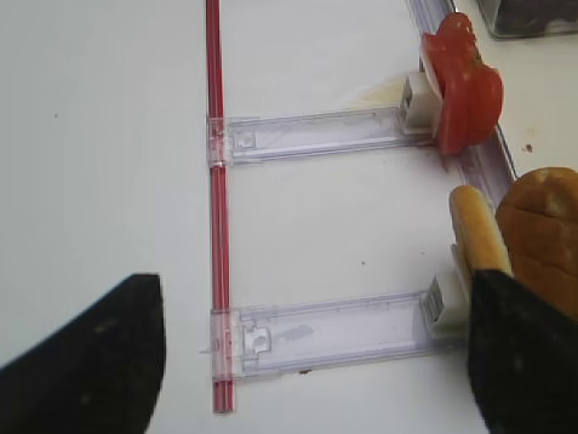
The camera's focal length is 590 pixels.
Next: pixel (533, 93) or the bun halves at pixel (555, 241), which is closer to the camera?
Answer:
The bun halves at pixel (555, 241) is closer.
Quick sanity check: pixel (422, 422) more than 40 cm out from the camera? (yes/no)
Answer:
No
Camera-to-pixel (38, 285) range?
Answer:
36.2 cm.
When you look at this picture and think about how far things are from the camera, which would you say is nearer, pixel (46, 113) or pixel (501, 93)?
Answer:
Should be pixel (501, 93).
